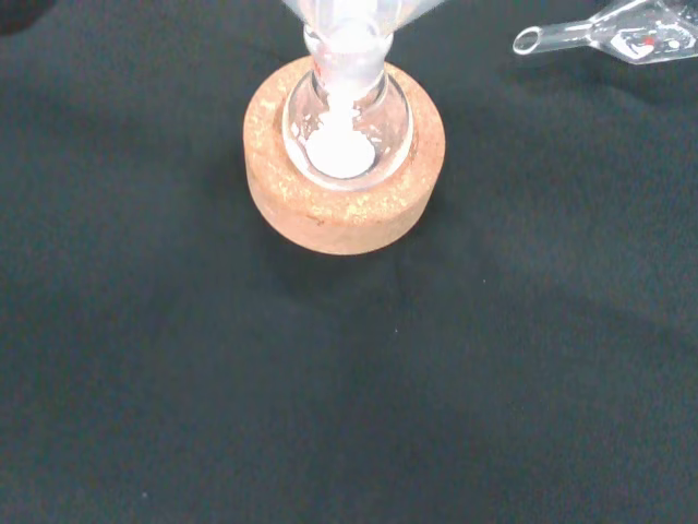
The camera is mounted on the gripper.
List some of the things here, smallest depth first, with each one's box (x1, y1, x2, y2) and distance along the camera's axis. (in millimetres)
- clear glass funnel: [282, 0, 445, 190]; 239 mm
- round cork stand: [243, 57, 445, 255]; 242 mm
- white powder: [305, 96, 375, 179]; 246 mm
- clear glass funnel: [513, 0, 698, 64]; 312 mm

